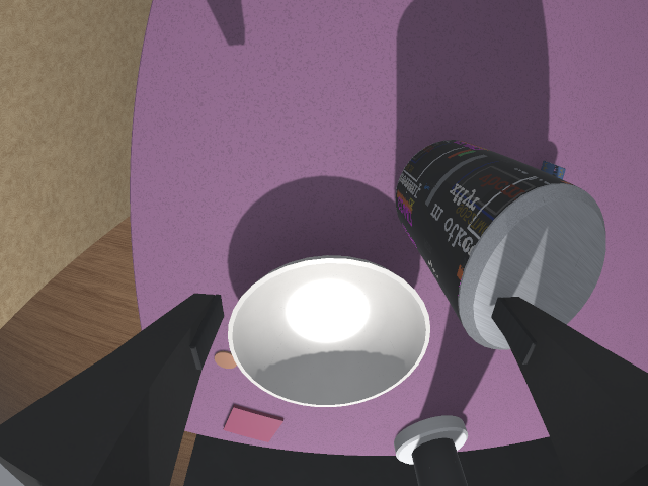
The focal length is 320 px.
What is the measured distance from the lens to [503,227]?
0.295 feet

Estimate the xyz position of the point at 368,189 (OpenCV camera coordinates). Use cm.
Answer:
(2.8, -3.3, 19.6)

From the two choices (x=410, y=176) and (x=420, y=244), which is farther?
(x=410, y=176)

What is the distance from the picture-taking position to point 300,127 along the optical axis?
17.8cm

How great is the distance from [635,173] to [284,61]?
31.4 cm

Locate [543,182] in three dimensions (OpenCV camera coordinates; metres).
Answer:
(0.075, -0.021, 0.089)

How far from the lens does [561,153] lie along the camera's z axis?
0.604 feet

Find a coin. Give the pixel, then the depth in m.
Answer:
(225, 359), 0.254 m

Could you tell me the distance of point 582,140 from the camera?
179 mm

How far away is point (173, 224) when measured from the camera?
0.663 feet

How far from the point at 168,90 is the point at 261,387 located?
0.211 meters

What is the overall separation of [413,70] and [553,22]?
0.120 meters

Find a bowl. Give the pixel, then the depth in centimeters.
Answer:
(329,331), 23.9 centimeters

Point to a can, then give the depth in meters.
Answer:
(500, 234), 0.090 meters

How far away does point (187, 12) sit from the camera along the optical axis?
14.4 cm

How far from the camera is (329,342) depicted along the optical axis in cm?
24.3

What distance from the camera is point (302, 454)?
57.9 cm

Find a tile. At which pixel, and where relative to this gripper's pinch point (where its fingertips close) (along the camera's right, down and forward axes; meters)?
(252, 423), offset (-0.089, 0.171, 0.197)

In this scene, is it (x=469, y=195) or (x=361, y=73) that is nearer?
(x=469, y=195)

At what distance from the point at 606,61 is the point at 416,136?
0.186 m
